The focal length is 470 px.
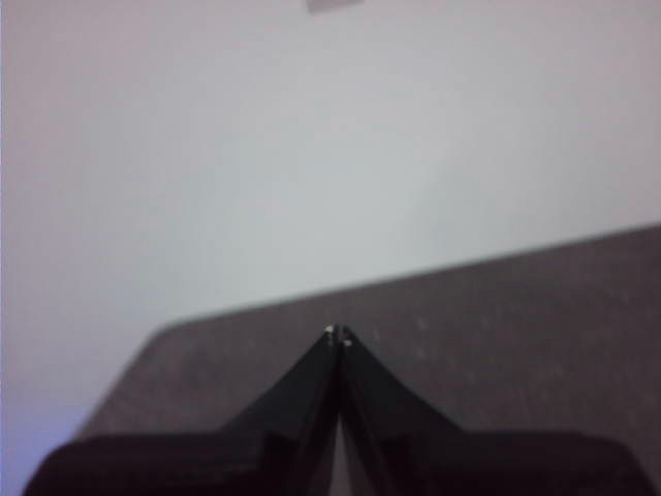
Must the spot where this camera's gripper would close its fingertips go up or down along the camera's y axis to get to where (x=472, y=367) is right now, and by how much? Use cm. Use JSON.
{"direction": "down", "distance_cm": 10.9}

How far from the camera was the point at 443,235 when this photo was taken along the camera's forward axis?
824 mm

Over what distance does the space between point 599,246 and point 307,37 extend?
59.2cm

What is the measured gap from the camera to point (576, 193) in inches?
31.82

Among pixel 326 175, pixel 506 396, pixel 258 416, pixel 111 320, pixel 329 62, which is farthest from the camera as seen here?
pixel 111 320

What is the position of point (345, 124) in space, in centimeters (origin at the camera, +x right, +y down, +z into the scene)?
(1.2, -20.4, 76.8)

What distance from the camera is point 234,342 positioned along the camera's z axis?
2.370ft

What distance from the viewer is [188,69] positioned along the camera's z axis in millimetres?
741

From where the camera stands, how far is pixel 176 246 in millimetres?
816

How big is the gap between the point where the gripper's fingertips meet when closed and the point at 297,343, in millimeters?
559

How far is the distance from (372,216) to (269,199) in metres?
0.18

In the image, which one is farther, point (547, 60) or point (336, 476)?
point (547, 60)

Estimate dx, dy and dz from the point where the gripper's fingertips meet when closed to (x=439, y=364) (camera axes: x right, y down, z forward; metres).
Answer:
(0.120, 0.110, 0.422)

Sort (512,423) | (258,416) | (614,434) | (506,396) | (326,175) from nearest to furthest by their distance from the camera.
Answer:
(258,416) → (614,434) → (512,423) → (506,396) → (326,175)

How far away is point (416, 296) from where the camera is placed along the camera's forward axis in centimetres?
75.2

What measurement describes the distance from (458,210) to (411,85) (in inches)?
8.78

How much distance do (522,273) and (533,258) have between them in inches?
2.59

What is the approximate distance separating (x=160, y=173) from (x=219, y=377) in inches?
14.26

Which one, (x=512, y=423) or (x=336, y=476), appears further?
(x=512, y=423)

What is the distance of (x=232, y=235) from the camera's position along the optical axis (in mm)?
813

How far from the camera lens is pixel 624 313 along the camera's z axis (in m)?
0.58

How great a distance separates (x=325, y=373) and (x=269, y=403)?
0.059 feet

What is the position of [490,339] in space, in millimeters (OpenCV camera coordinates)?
(190, 113, 587)

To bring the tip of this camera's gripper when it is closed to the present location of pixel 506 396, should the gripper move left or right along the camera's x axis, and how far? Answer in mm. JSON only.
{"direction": "right", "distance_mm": 170}

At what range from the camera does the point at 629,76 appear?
752mm

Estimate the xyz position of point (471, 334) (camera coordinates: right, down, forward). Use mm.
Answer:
(172, 111, 607)

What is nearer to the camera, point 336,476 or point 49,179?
point 336,476
